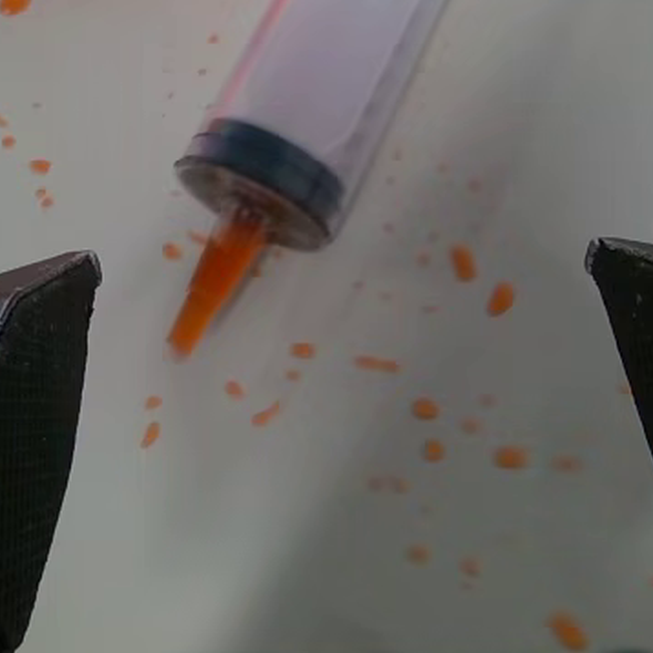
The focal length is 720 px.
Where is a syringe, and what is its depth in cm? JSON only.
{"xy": [281, 155], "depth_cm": 15.4}
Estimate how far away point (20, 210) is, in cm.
18.8
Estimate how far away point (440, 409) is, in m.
0.147
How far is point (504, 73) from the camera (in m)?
0.167
